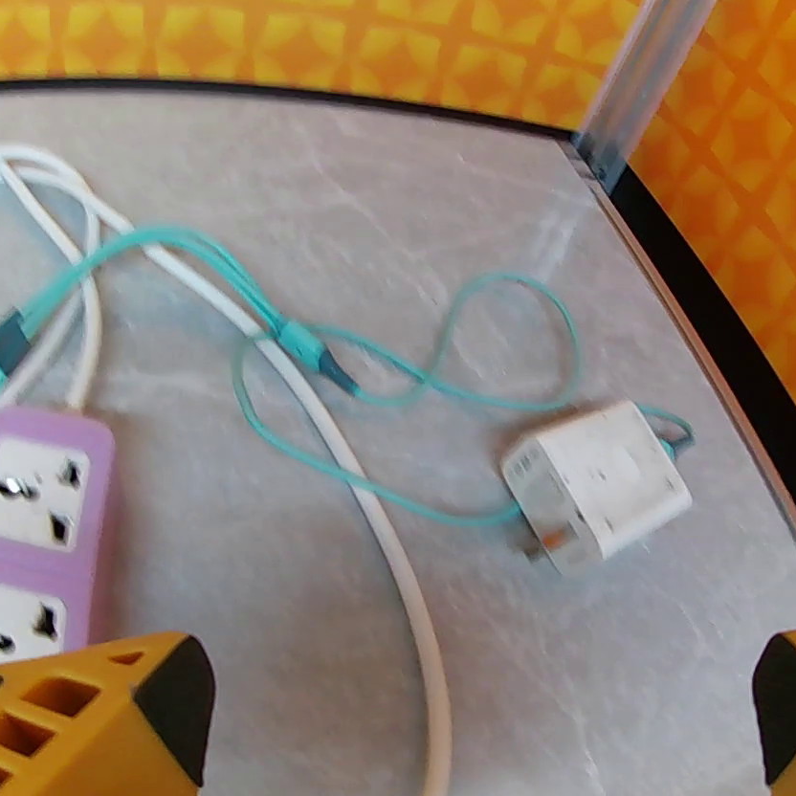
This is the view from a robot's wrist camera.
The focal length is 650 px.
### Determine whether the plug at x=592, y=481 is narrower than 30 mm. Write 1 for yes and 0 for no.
0

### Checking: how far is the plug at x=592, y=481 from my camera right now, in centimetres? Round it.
Around 23 cm.

